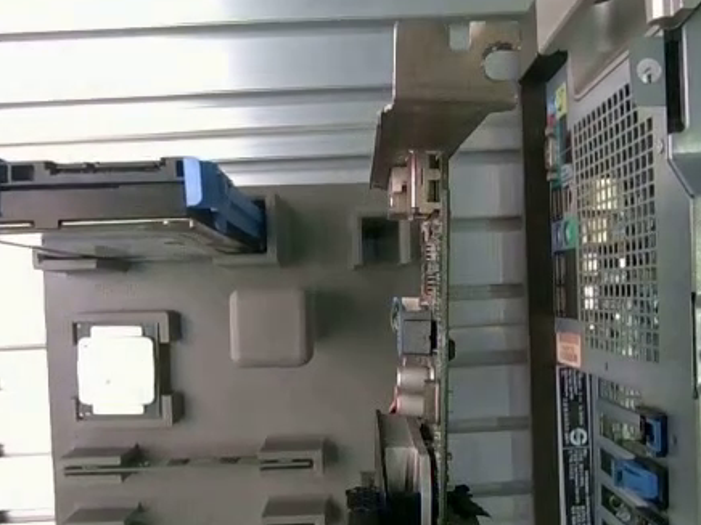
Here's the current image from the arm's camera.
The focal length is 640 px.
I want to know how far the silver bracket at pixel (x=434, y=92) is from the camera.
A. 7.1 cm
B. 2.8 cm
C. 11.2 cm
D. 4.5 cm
C. 11.2 cm
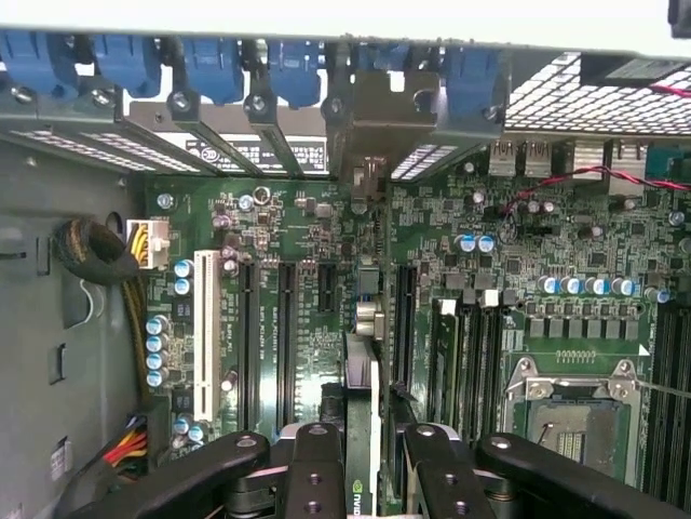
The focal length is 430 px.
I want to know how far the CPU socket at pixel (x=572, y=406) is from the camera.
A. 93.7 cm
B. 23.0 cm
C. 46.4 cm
B. 23.0 cm
